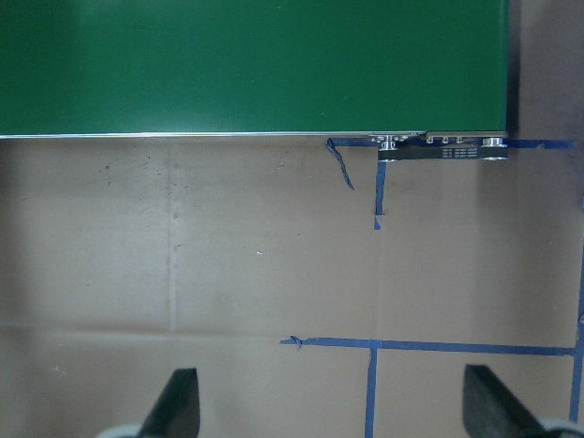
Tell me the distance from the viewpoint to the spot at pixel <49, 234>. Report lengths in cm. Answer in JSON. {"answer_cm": 54.6}
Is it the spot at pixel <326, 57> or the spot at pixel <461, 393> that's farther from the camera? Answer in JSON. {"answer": "spot at pixel <461, 393>"}
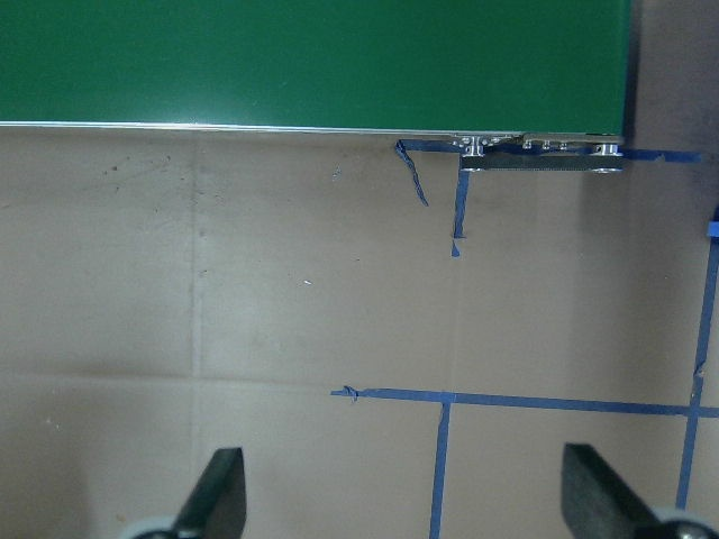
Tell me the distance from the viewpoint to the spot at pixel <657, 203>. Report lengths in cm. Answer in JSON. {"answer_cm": 48.1}
